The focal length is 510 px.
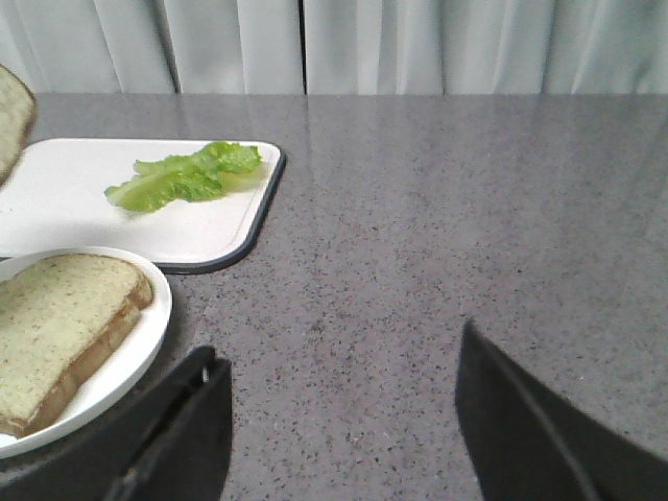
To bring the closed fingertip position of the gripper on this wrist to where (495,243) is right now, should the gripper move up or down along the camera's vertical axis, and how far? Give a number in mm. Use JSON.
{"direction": "up", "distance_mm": 27}

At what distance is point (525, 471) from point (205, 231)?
404 mm

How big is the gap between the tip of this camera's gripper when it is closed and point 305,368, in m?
0.222

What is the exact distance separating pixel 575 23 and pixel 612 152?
0.219 m

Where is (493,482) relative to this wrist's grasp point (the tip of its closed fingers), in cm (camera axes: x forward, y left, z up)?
(-2.2, -2.7, -1.3)

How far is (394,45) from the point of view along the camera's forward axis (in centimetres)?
72.3

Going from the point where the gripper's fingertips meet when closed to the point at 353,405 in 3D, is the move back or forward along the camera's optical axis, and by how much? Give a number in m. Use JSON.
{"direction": "forward", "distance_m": 0.192}

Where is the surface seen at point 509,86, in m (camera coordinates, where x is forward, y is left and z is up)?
(0.739, -0.256, 0.217)

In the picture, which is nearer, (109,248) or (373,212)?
(109,248)

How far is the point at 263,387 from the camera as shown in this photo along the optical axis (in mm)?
321

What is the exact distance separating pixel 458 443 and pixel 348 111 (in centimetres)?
51.1

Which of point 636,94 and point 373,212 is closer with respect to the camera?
point 373,212

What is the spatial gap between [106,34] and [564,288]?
2.256ft

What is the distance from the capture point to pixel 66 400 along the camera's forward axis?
0.984 ft

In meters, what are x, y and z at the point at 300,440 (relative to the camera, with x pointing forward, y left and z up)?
(0.290, 0.017, -0.114)

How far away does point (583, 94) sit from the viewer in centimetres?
73.1

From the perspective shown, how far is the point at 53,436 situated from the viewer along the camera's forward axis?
277 mm

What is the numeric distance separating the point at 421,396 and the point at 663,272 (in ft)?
0.762

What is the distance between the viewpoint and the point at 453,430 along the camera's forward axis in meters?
0.292

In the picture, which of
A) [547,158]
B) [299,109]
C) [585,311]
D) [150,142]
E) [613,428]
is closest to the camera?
[613,428]

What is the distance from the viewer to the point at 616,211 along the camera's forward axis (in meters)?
0.476

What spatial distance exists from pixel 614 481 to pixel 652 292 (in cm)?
38.0

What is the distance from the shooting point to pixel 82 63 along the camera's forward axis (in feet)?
2.521

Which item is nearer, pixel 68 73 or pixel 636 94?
pixel 636 94

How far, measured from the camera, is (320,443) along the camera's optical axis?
28.8 cm

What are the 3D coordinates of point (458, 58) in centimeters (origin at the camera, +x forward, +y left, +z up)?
(72.9, -18.0, 25.3)

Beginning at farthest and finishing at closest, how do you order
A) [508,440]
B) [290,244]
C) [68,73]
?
[68,73], [290,244], [508,440]
